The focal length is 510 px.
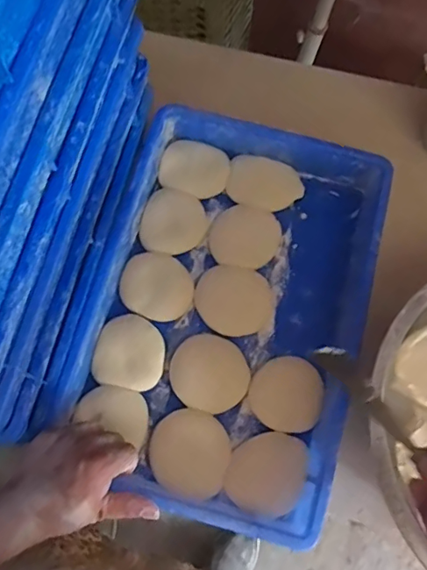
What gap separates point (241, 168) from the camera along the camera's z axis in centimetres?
69.0

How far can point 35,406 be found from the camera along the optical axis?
1.707 feet

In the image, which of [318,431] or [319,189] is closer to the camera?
[318,431]

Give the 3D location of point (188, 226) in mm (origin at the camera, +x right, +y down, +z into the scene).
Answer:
(-33, -76, 670)

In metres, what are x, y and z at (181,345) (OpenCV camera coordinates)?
(-0.038, 0.074, 0.616)

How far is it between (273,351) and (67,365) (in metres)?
0.244

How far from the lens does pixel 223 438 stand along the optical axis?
57.9 centimetres

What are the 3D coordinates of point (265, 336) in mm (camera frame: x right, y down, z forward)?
(64, 63, 626)

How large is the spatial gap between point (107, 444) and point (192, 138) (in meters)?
0.419

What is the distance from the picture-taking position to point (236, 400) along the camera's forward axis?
59.8cm

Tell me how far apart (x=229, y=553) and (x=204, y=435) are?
75.4 cm

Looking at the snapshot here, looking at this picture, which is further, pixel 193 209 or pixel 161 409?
pixel 193 209

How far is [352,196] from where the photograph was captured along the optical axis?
69.2cm

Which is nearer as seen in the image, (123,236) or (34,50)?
(34,50)

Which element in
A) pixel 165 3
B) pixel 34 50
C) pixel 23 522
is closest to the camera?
pixel 34 50

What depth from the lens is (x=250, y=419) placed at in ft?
1.945

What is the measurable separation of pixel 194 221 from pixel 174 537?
926 mm

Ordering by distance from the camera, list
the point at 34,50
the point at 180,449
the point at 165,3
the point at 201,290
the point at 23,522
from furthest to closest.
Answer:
the point at 165,3, the point at 201,290, the point at 180,449, the point at 23,522, the point at 34,50

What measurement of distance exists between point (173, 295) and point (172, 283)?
16 mm

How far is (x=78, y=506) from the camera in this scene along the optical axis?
18.17 inches

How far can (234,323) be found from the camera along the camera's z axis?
0.629 meters

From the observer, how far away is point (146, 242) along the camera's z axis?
650mm

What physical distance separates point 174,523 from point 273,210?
0.910 metres
